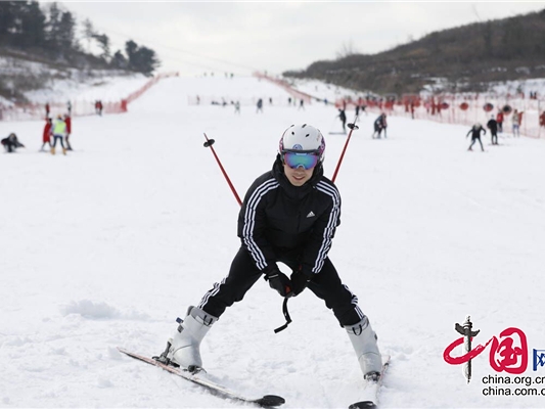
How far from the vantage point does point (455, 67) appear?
76411mm

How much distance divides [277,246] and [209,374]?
1.03m

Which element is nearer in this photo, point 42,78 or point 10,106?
point 10,106

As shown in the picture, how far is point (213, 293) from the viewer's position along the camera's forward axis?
408 centimetres

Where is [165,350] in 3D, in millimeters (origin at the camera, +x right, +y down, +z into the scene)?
(-763, 1036, 4416)

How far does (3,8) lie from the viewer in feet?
262

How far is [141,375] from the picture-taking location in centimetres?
413

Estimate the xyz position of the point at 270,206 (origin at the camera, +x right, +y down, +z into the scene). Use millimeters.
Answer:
(-12, 9, 3704)

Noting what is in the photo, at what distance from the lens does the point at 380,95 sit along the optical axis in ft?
221

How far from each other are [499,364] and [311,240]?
1.79m

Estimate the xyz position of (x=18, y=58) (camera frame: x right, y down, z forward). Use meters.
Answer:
(-29.02, -16.68, 71.30)

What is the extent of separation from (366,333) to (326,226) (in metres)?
0.82

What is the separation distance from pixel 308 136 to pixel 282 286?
35.6 inches

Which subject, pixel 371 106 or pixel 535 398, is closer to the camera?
pixel 535 398

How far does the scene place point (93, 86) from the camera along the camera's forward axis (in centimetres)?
7797

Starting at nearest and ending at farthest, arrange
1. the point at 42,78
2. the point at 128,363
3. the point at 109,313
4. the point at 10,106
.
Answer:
the point at 128,363, the point at 109,313, the point at 10,106, the point at 42,78

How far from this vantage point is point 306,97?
6334 centimetres

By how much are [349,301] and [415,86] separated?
6667cm

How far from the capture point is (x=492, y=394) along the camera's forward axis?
402 centimetres

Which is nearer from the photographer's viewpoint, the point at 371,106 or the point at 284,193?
the point at 284,193

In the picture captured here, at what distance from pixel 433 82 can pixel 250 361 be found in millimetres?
67530

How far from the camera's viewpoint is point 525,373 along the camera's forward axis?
4.35 m

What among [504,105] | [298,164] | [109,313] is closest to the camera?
[298,164]
